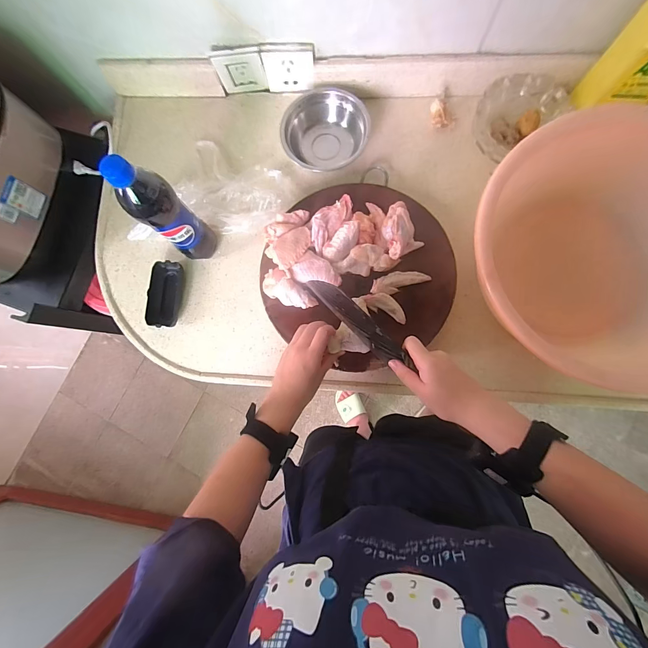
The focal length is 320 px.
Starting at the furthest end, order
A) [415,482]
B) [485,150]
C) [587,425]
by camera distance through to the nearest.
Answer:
[587,425] > [485,150] > [415,482]

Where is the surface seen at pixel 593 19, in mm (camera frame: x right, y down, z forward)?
(390, -442, 475)

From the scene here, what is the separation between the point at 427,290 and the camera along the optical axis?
0.51 m

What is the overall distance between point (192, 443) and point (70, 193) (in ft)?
3.41

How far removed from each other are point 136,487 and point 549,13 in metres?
1.77

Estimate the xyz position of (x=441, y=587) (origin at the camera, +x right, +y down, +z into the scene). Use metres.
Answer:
(0.072, 0.161, 0.200)

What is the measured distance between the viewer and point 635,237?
513mm

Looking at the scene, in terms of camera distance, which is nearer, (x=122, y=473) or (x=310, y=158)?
(x=310, y=158)

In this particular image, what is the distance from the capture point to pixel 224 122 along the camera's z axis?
2.006 ft

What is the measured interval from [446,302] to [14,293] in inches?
32.99

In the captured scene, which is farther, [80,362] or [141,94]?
[80,362]

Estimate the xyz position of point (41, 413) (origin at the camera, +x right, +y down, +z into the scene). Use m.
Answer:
(-1.309, 0.413, 1.483)

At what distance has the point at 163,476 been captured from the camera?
1.31m

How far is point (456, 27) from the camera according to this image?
0.49 meters

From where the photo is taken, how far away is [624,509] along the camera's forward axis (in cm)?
27.8

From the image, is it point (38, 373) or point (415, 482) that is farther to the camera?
point (38, 373)

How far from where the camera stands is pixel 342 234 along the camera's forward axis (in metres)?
0.48

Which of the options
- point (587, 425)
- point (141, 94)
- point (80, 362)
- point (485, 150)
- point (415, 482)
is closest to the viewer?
point (415, 482)

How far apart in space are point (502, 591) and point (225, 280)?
1.704 feet

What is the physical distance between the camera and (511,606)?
0.18 metres

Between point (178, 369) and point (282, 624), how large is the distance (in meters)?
0.43

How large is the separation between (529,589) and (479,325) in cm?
39.2

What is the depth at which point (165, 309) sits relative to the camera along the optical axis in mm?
553
